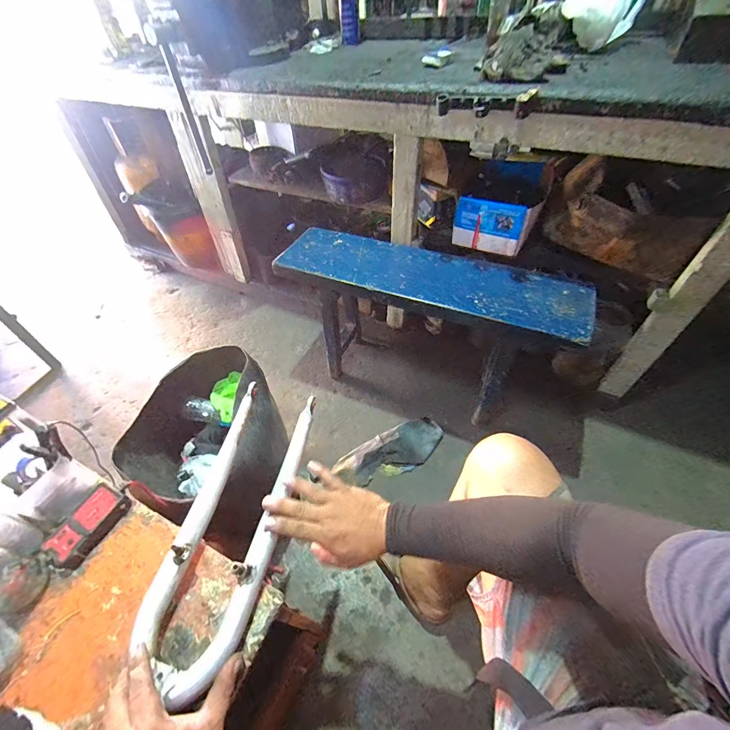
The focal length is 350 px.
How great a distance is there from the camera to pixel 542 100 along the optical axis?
2.304ft

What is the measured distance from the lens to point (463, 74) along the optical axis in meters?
0.85

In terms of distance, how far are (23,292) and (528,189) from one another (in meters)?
2.06

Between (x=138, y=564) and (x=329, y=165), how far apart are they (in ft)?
4.17

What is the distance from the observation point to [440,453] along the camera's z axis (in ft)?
3.62

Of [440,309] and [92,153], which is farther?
[92,153]

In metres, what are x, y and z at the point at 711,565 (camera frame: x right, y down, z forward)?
(0.238, 0.138, 0.251)

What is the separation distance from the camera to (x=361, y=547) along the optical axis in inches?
19.14

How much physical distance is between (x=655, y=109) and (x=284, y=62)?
96.6cm

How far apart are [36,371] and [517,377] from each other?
6.059 feet

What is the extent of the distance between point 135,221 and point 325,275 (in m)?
1.39

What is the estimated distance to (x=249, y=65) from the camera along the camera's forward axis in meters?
0.99

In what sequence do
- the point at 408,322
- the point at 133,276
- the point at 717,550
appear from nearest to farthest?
the point at 717,550
the point at 408,322
the point at 133,276

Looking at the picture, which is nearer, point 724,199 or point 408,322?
point 724,199

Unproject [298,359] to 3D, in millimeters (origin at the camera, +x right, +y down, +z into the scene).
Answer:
(-258, -21, 1338)

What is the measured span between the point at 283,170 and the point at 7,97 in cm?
139.3

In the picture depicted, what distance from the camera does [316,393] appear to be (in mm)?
1245

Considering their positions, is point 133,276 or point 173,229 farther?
point 133,276

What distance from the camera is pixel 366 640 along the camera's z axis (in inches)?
31.80

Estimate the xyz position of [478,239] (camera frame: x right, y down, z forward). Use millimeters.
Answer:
(326, -362, 1006)

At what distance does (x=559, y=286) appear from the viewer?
35.56 inches

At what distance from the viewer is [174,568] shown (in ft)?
1.48

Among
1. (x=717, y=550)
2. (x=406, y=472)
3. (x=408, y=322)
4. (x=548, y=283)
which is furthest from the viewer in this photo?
(x=408, y=322)
